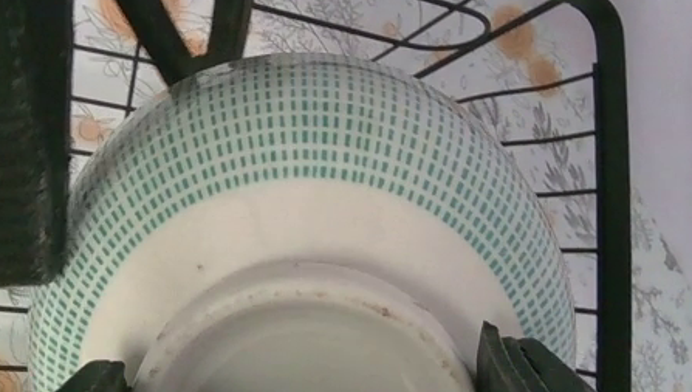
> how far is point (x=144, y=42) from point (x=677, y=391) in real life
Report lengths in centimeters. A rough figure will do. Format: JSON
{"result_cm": 49}
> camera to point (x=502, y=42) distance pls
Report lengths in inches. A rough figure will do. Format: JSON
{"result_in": 19}
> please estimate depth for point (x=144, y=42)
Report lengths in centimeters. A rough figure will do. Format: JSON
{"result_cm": 18}
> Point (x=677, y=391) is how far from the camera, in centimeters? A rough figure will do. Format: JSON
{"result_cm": 52}
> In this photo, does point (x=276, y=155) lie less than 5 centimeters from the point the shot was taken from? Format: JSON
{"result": false}
